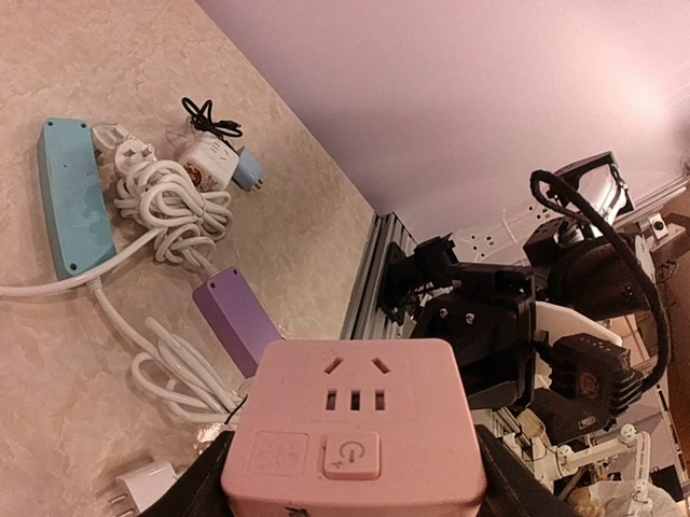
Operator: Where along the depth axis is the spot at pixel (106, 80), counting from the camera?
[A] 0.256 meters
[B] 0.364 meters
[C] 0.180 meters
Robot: [B] 0.364 meters
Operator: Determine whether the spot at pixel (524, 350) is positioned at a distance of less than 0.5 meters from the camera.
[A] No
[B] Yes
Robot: [B] Yes
